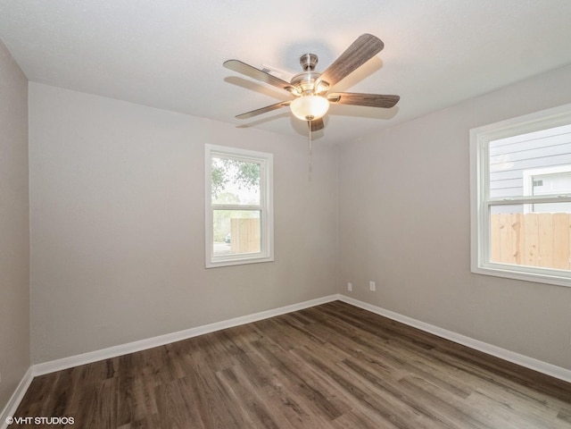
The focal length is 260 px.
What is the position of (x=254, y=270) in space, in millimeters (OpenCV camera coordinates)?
(-419, 759, 3527)

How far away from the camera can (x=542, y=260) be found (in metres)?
2.35

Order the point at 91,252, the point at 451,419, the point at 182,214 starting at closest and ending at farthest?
the point at 451,419, the point at 91,252, the point at 182,214

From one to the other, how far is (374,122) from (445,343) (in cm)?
269

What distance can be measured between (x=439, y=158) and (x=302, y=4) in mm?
2322

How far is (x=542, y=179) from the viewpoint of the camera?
2346mm

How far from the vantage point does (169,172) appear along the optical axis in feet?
9.61

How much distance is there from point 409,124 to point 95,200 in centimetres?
365

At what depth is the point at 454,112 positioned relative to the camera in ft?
9.29

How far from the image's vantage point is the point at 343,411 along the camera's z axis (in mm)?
1838

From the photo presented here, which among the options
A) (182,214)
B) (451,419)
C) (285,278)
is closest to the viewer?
(451,419)

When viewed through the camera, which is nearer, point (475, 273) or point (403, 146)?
point (475, 273)

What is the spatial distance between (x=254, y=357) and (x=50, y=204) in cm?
238

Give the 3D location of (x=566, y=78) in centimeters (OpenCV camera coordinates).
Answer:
(231, -112, 213)

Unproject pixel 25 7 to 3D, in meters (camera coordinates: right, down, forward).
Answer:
(-1.50, -1.19, 1.49)

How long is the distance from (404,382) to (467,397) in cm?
43

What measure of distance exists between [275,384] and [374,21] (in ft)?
8.99

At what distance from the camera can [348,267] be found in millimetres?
4148

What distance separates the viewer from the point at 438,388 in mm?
2066

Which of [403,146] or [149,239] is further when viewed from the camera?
[403,146]

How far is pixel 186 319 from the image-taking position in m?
3.00

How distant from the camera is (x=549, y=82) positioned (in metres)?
2.21
